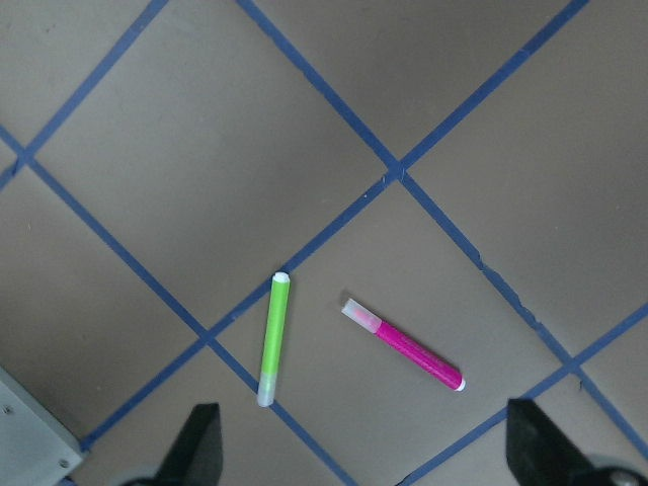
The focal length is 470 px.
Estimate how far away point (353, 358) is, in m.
0.43
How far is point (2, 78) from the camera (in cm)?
42.1
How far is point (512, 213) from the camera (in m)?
0.40
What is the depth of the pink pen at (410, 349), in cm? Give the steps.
Real span ≈ 13.0 cm
Endpoints: (346, 304), (464, 386)
Span in pixels = √((464 − 346)² + (386 − 304)²) = 144 px
Depth = focal length × real span ÷ span in pixels = 470 × 13.0 ÷ 144 = 42.4 cm
